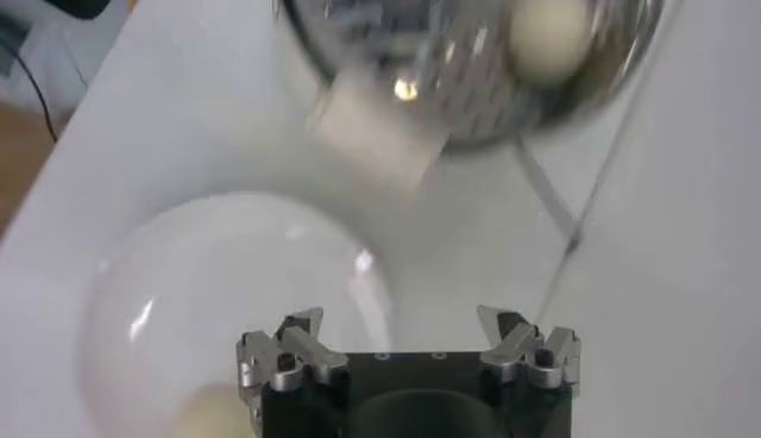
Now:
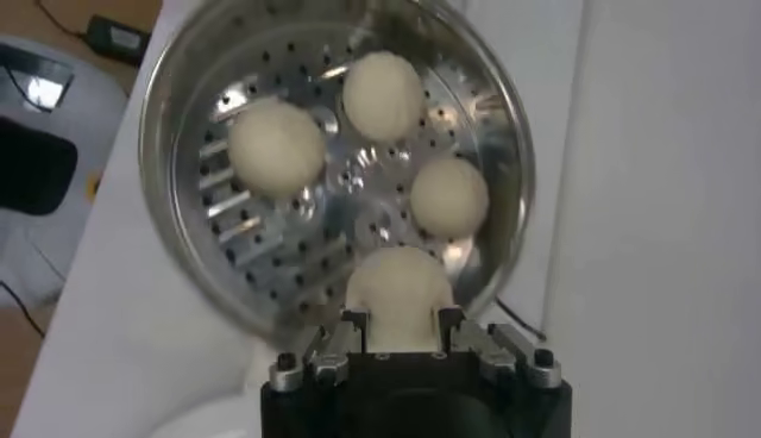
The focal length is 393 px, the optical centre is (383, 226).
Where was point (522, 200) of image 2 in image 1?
[637, 37]
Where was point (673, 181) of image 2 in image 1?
out of view
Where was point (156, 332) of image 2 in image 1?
[200, 115]
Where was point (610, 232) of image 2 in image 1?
[673, 156]
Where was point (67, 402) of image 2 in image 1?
[100, 156]
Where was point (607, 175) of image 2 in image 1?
[685, 101]
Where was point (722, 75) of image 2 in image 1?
out of view
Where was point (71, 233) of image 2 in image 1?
[105, 49]
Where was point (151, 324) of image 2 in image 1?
[197, 105]
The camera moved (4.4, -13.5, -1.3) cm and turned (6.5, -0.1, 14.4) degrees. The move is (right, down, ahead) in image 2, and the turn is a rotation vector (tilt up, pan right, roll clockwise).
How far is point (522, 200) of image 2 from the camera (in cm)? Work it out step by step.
Same point in image 1: (637, 37)
Lens distortion: small
Corrected for the turn = (637, 37) rotated by (-6.5, 0.1, -14.4) degrees = (578, 36)
Parallax in y = 36 - 200 = -164 px
Pixels from centre = 36 - 226 = -190 px
Depth = (focal length * move down - pixels from centre * move ahead) / parallax = (393 * (-13.5) - (-190) * (-1.3)) / (-164) = (-5305.5 - 247) / (-164) = -5552.5 / (-164) = 33.9 cm
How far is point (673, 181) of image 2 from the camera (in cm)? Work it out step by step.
Same point in image 1: out of view, so can't triangulate
Depth ~ 49.6 cm
